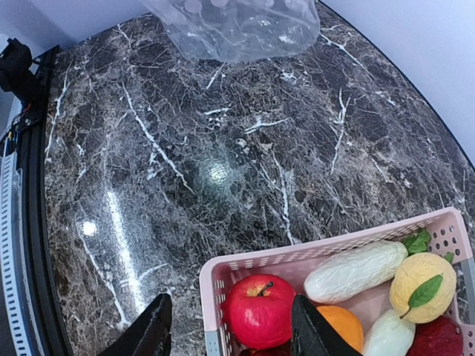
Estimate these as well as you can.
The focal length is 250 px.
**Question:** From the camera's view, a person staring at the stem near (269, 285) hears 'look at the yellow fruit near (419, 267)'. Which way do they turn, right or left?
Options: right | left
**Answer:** right

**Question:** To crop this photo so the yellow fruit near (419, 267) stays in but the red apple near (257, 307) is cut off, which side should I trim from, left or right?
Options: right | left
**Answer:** left

